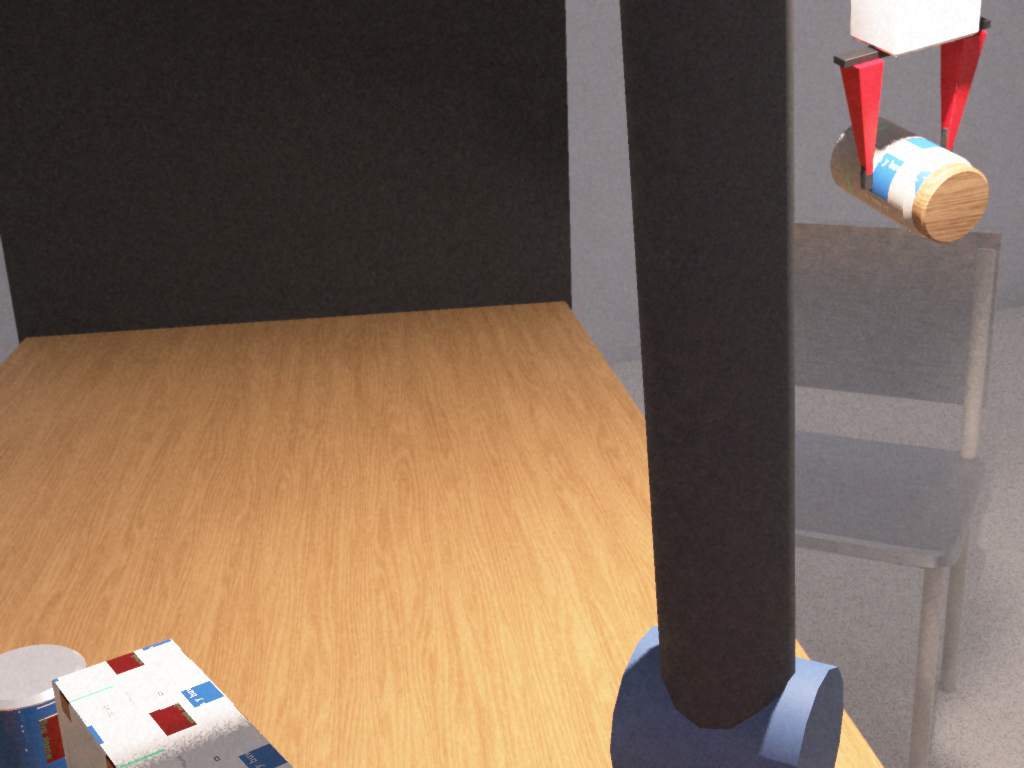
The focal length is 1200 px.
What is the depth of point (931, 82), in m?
4.21
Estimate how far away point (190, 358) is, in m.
1.81
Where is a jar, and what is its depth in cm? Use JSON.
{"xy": [914, 183], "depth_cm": 88.1}
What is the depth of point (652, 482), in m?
0.63
